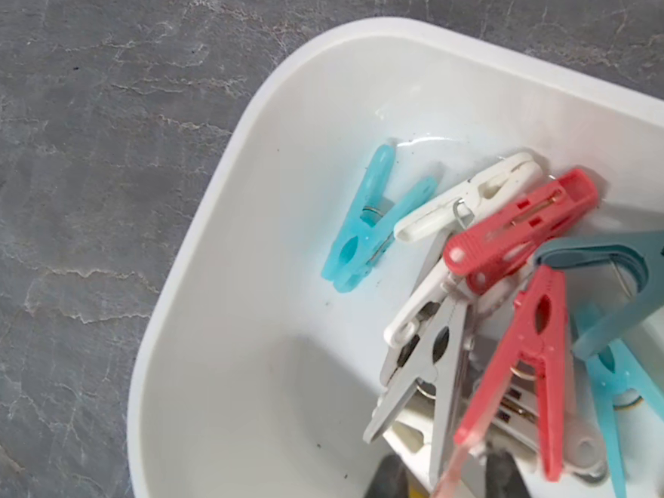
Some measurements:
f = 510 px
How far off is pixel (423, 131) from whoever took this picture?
0.191 m.
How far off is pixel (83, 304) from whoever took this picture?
0.303 m.
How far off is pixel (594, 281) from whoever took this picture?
0.161 m.
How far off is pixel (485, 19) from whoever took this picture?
0.200 m.
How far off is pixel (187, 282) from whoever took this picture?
0.174 m.
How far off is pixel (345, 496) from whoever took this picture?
0.204 m.
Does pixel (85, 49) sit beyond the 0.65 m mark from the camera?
Nope.
